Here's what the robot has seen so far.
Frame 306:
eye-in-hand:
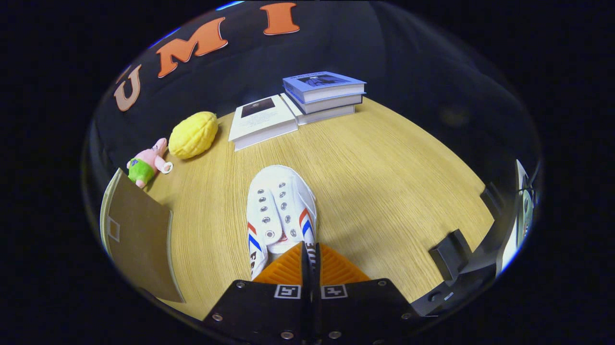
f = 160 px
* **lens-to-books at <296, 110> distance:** 0.386 meters
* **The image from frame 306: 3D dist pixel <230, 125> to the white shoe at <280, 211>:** 0.461 meters
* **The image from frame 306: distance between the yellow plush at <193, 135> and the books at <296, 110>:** 0.287 meters
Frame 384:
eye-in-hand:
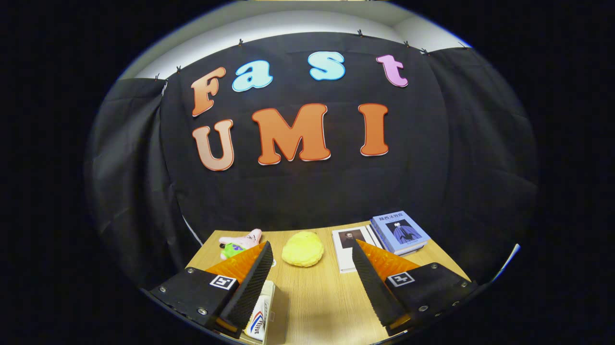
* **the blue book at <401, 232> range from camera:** 0.505 meters
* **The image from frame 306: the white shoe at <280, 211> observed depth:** 0.164 meters
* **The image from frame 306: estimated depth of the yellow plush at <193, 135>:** 0.309 meters
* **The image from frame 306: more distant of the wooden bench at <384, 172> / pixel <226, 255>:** the wooden bench at <384, 172>
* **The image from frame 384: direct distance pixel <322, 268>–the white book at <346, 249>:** 0.130 meters
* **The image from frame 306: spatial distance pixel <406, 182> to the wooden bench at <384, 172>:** 0.045 meters
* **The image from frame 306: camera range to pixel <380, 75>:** 0.642 meters
